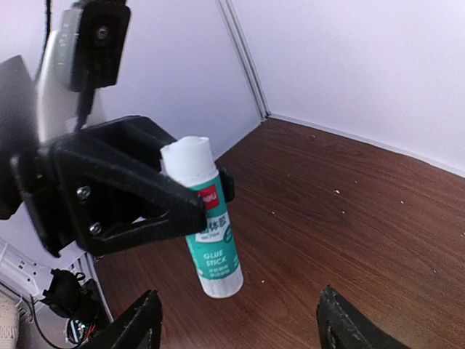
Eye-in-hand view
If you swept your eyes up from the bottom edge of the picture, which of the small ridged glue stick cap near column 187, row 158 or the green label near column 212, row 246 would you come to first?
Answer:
the green label
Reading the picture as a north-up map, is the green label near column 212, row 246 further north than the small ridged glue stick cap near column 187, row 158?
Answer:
no
